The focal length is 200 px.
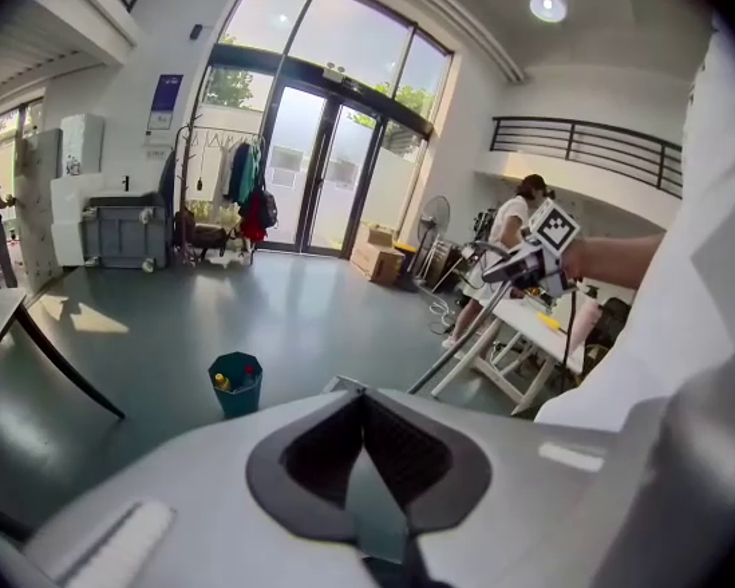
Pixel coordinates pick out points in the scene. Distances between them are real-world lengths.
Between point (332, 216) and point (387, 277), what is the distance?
1.332 m

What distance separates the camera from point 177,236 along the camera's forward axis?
1.743m

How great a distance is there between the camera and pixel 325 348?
1445 mm

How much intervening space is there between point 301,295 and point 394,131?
10.333 ft

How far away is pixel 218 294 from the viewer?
1.594 metres

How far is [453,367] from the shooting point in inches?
65.77

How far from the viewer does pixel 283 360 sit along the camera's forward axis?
3.978ft

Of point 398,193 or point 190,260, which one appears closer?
point 190,260

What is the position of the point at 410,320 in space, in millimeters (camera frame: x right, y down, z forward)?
(483, 301, 2243)

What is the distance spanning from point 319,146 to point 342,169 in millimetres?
487

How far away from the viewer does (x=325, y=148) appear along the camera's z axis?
253.8 cm

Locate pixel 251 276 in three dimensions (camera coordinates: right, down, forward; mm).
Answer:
(-1311, -199, 2065)

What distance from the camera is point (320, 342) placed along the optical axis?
4.897ft

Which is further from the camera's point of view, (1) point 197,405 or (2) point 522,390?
(2) point 522,390

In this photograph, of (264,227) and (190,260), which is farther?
(264,227)

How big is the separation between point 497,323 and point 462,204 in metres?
3.664

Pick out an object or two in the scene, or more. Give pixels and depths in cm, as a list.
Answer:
- can [234,383]: 80.7 cm

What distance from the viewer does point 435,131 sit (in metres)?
3.041
